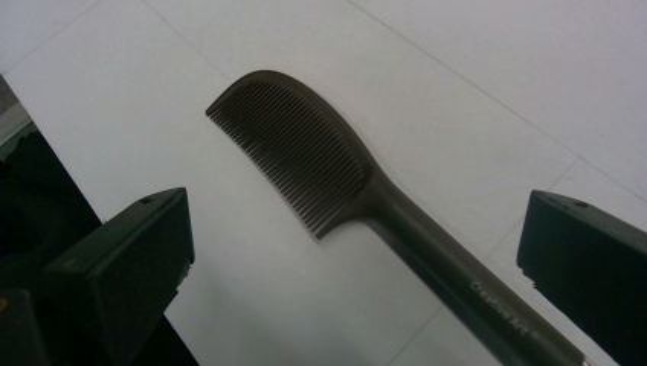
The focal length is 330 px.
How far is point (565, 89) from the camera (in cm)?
17.6
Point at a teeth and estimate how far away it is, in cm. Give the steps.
Position in the image: (276, 125)
Edges: (262, 170), (324, 114)
Size in the image = √((324 - 262)² + (170 - 114)²) = 84 px
Real size ≈ 4.5 cm
Depth = focal length · real size / size in the image = 330 · 4.5 / 84 = 17.7 cm
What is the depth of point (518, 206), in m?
0.160
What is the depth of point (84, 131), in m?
0.207
